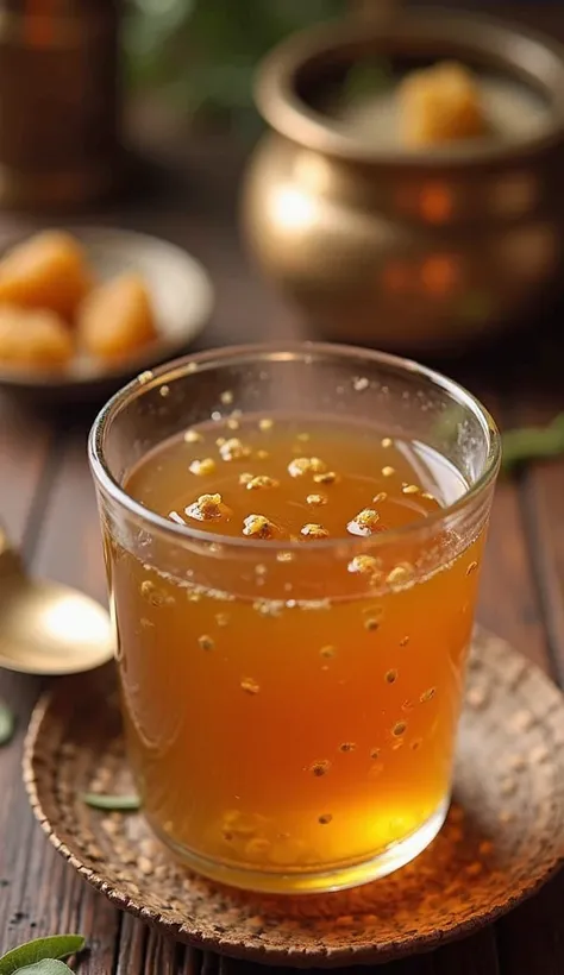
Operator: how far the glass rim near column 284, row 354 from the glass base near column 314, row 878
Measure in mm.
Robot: 112 mm
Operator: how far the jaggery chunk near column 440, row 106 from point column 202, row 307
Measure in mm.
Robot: 97 mm
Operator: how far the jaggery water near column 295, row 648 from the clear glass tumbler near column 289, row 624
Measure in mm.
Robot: 6 mm
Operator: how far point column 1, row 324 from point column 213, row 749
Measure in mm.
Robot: 249 mm
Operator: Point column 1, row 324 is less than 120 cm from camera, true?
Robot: yes
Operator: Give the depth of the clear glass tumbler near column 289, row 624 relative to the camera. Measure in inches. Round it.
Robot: 17 in
